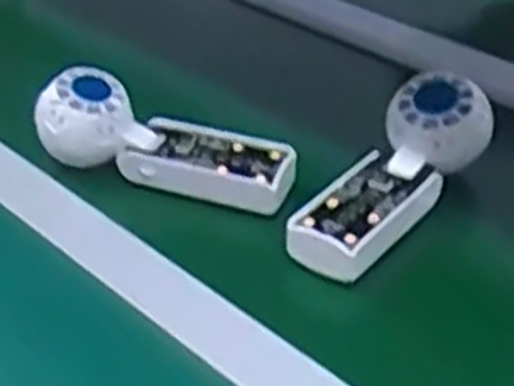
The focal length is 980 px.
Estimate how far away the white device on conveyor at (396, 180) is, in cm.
58.7
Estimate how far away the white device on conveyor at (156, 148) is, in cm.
63.3
